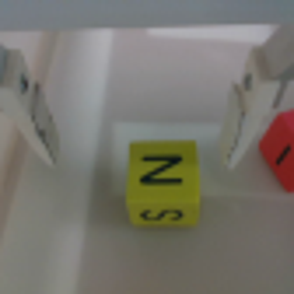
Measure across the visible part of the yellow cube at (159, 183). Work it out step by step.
Real span ≈ 3.4 cm
Edge pixels: (127, 183), (197, 183)
Span in the image = 197 - 127 = 70 px
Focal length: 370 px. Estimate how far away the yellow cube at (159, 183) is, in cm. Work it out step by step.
Depth = focal length × real span / span in the image = 370 × 3.4 / 70 = 18.0 cm
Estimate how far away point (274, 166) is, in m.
0.21
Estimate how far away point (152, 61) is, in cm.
26.6
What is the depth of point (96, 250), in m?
0.19
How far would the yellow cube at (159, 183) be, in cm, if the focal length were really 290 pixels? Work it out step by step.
Depth = focal length × real span / span in the image = 290 × 3.4 / 70 = 14.1 cm
